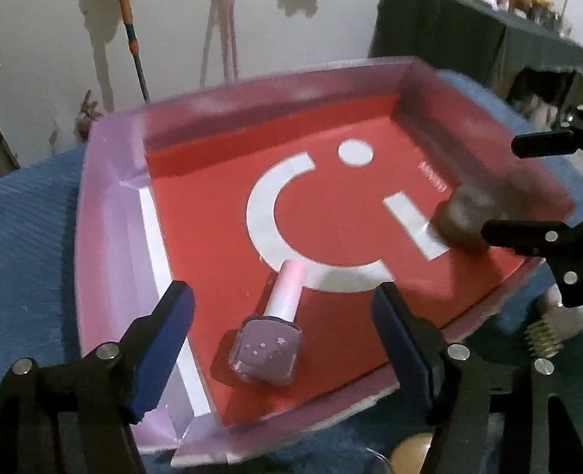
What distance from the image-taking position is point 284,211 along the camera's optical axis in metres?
0.24

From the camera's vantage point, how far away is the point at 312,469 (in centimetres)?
13.9

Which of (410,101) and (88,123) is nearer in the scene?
(410,101)

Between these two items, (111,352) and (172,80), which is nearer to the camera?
(111,352)

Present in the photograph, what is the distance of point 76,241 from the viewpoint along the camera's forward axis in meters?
0.13

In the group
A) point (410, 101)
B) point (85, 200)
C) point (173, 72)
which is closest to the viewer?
point (85, 200)

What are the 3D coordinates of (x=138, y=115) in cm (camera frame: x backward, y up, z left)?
(-21.3, 9.1, 11.9)

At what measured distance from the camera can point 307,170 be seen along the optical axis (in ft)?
0.88

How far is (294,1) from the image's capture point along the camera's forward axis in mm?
1055

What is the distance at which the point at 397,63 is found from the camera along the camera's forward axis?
0.28 m

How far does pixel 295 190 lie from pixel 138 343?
195 millimetres

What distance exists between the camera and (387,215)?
0.800ft

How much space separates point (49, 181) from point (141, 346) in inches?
11.06

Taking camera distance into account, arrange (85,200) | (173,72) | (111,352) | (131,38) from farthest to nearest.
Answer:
(173,72) → (131,38) → (85,200) → (111,352)

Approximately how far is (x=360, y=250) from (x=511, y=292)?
0.361 ft

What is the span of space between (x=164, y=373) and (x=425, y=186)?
9.90 inches

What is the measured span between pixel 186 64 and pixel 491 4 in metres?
1.42

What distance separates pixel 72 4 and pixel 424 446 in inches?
53.30

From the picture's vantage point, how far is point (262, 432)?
0.440ft

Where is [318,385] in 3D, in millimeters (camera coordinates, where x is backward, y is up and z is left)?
(-166, -84, -15)

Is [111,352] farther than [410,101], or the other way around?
[410,101]

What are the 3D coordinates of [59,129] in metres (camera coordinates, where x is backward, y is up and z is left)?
(-1.023, 0.426, 0.979)

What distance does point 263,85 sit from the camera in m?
0.24
